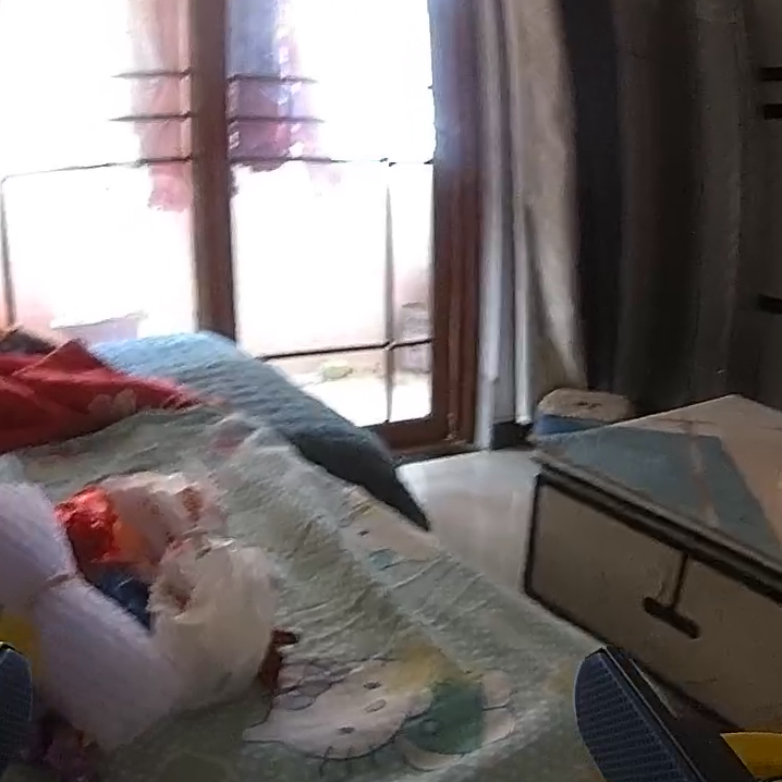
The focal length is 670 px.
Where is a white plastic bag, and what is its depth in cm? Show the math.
Pixel: (210, 600)
Edge pixels: (153, 630), (276, 607)
Apparent size = sqrt((276 - 153)^2 + (630 - 607)^2) = 125 px
True size: about 5.4 cm
Distance from the camera = focal length * true size / apparent size = 670 * 5.4 / 125 = 28.9 cm
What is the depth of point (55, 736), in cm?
25.5
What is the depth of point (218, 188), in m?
1.752
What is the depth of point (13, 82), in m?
1.467
